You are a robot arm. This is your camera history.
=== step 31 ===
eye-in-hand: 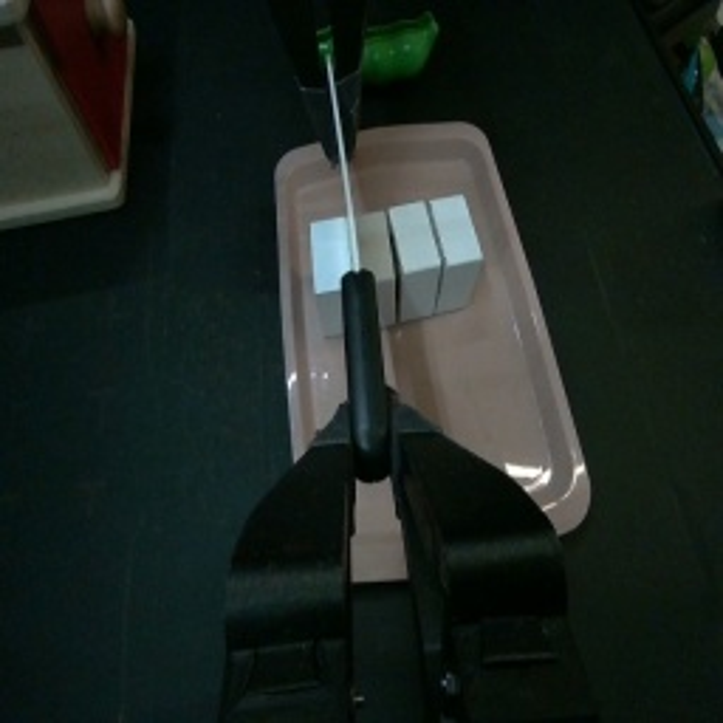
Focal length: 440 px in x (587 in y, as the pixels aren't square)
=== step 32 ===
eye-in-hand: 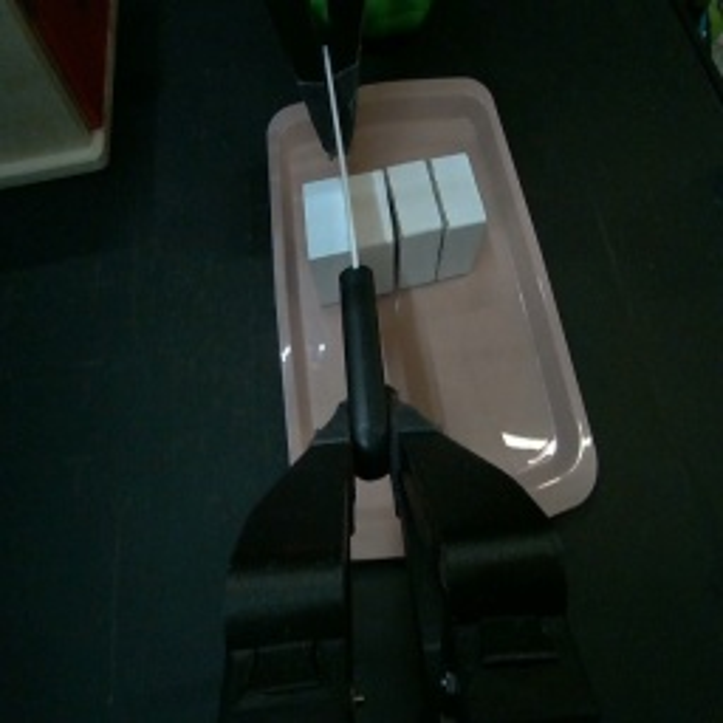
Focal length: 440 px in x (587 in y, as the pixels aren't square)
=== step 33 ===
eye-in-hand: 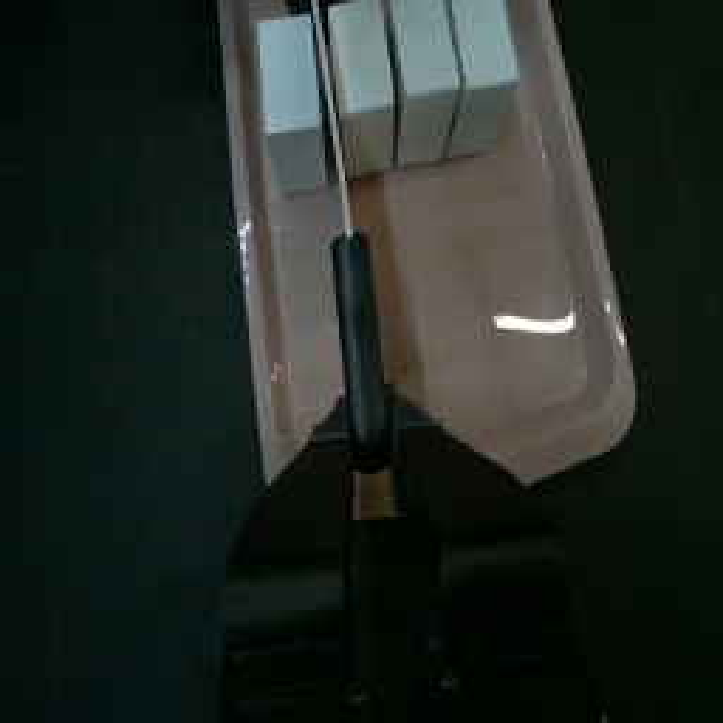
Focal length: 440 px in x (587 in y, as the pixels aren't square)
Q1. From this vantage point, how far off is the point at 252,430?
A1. Estimated at 7.1 inches.

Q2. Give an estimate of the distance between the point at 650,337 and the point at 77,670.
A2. Straight line: 9.9 inches.

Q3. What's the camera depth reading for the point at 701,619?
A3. Around 6.7 inches.

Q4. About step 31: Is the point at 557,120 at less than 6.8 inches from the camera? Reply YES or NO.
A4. NO

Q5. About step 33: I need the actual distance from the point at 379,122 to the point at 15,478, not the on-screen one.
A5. roughly 7.0 inches

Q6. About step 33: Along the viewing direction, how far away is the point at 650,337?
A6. About 7.3 inches.

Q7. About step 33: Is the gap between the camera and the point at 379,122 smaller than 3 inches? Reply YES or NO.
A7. NO

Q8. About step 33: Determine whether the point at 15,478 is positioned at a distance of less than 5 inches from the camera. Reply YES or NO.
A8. NO

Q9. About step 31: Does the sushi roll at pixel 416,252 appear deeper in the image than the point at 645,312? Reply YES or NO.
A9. NO

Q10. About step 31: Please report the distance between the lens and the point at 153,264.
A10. Approximately 11.4 inches.

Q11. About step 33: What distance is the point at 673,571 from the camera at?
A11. Roughly 6.8 inches from the viewpoint.

